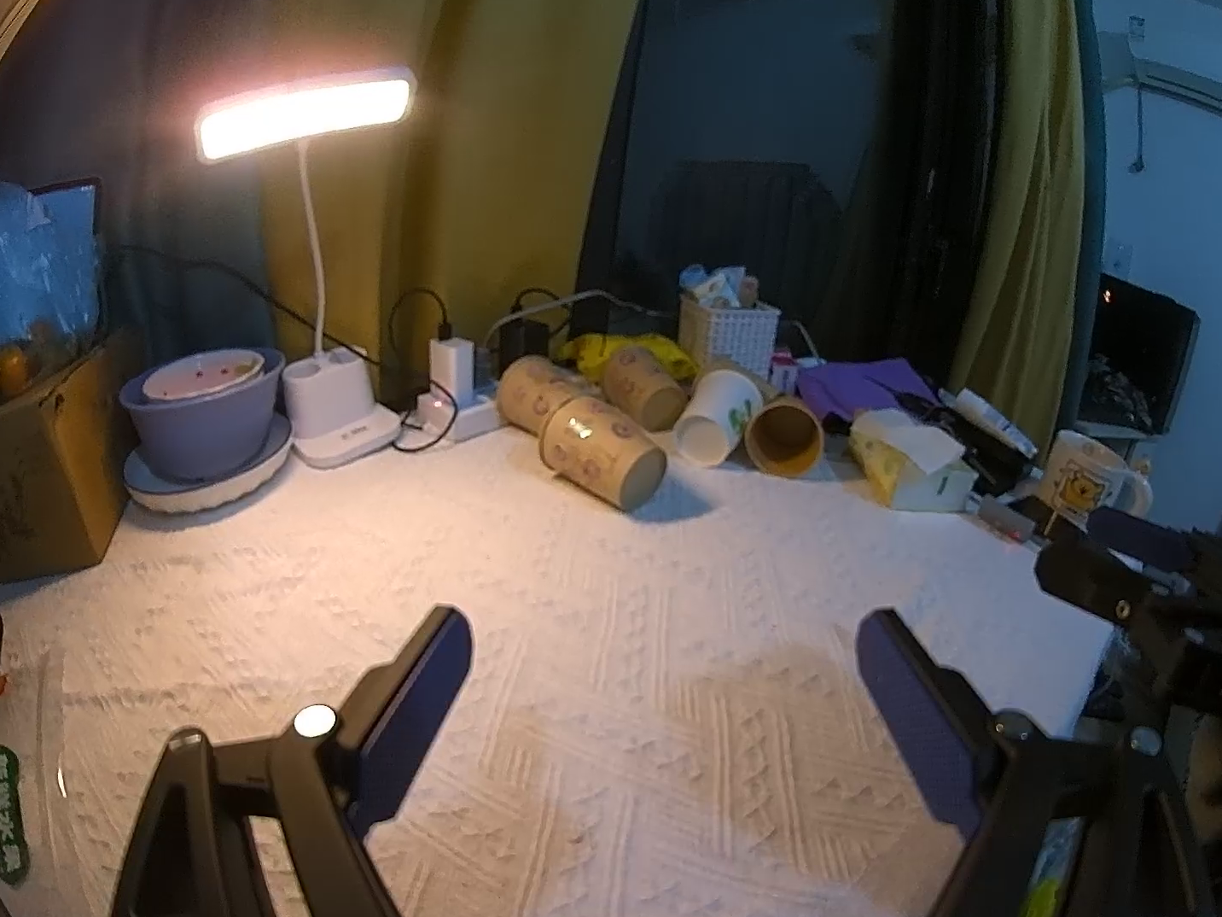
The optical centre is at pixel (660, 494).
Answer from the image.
(1) What is the 3D position of the white cup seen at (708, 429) relative to the camera, given as x, y, z in m with axes x right, y down, z forward?
Solution: 0.043, -0.041, 0.457
(2) Locate the desk lamp in 3D relative to the camera. Output x, y, z in m, where the axes are x right, y down, z forward.
Solution: -0.299, -0.051, 0.421
